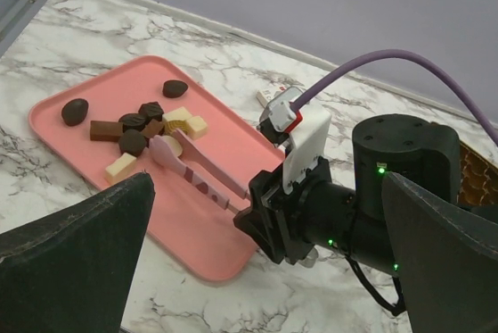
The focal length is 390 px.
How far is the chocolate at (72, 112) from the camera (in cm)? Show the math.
Physical size ≈ 3.2 cm
Endpoints: (62, 118), (88, 105)
Apparent size = sqrt((88 - 62)^2 + (118 - 105)^2) = 29 px
Distance from the camera = focal length * physical size / apparent size = 390 * 3.2 / 29 = 43.0 cm
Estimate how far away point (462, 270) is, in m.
0.08
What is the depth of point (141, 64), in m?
0.57
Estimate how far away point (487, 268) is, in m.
0.07
